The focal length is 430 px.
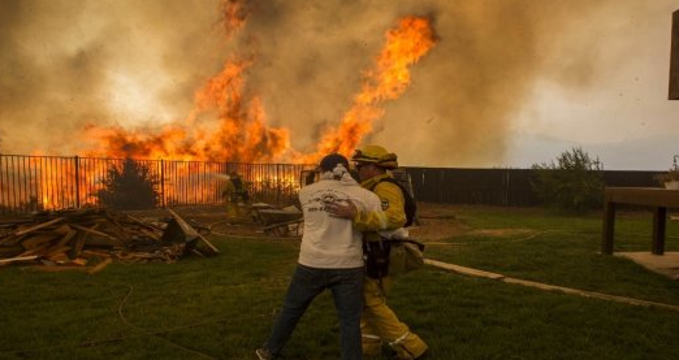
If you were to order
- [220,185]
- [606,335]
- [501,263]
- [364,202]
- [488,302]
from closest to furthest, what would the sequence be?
[364,202] < [606,335] < [488,302] < [501,263] < [220,185]

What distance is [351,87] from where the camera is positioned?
2916 centimetres

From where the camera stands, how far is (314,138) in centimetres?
3000

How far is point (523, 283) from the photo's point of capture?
7.30 metres

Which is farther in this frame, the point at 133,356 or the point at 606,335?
the point at 606,335

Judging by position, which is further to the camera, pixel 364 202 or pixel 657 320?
pixel 657 320

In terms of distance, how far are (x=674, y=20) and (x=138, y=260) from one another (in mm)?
11981

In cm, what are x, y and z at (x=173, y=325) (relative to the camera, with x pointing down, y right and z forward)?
(174, -199, 513)

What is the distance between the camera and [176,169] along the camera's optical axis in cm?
2202

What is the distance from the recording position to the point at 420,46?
26649mm

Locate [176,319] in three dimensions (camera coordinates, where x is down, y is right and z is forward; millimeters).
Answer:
(1743, -2050, 5370)

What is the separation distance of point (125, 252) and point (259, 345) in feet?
21.4

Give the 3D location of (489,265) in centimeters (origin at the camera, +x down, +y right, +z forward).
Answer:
(174, 305, 889)

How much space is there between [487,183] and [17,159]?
2397 centimetres

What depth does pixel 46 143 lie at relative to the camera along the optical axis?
2322 centimetres

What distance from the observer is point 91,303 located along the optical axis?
5.96 m

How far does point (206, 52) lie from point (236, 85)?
274cm

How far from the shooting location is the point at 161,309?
5732mm

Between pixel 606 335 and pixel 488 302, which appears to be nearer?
pixel 606 335

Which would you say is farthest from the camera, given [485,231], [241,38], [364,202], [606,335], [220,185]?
[241,38]

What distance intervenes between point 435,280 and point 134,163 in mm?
17948

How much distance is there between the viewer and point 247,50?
2929cm

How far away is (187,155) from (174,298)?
21.8 meters
